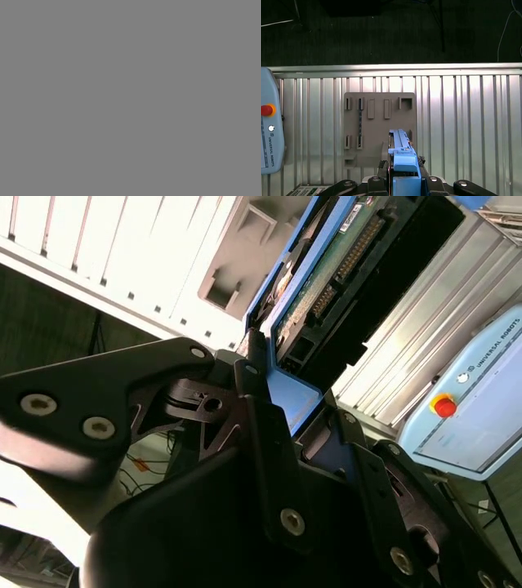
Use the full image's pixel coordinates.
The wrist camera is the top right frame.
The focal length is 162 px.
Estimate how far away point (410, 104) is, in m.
0.467
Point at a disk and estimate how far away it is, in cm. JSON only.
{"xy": [401, 156], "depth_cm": 12.7}
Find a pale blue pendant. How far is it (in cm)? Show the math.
Position in the image: (269, 138)
Opposite edges: (272, 74), (272, 173)
Size in pixels = 173 − 74 = 99 px
True size ≈ 26.9 cm
Depth = focal length × true size / size in pixels = 162 × 26.9 / 99 = 44.0 cm
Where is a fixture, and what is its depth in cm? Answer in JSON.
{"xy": [379, 118], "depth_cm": 46.4}
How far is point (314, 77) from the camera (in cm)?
47.9
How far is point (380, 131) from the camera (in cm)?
46.4
